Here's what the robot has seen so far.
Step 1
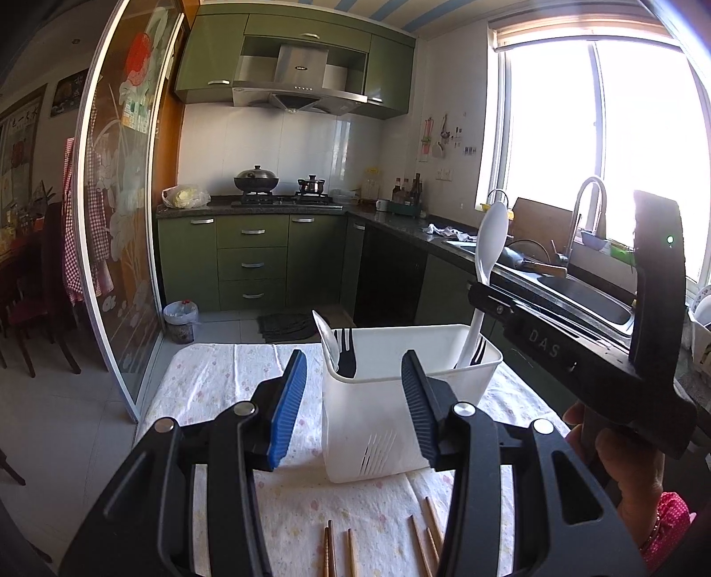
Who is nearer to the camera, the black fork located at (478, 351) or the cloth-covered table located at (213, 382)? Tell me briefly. That's the black fork.
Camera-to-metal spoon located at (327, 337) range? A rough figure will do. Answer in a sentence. The camera is 20 cm from the metal spoon located at (327, 337).
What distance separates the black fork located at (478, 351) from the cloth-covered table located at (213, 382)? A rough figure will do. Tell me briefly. Straight line: 35 cm.
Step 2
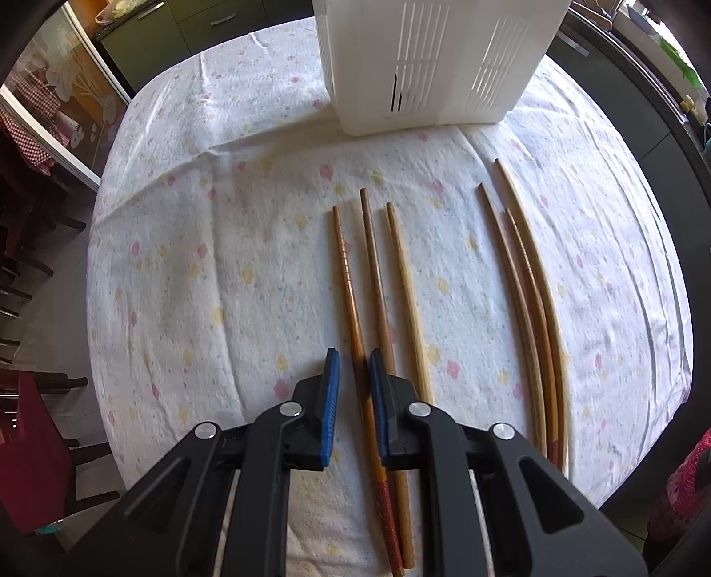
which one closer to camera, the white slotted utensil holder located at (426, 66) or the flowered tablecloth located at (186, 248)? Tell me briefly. the white slotted utensil holder
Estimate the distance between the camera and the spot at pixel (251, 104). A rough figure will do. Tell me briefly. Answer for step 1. The depth is 168 cm.
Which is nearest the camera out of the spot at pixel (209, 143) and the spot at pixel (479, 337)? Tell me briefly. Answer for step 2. I'd say the spot at pixel (479, 337).
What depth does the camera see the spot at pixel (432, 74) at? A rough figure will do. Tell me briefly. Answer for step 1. Around 159 cm.
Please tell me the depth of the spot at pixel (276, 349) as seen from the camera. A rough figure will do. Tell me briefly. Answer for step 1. Depth: 45 cm.
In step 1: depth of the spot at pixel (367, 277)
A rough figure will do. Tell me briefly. Around 163 cm.
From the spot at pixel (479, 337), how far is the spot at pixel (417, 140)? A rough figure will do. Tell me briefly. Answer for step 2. Looks like 13 cm.
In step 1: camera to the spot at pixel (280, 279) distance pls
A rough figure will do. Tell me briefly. Depth: 187 cm.
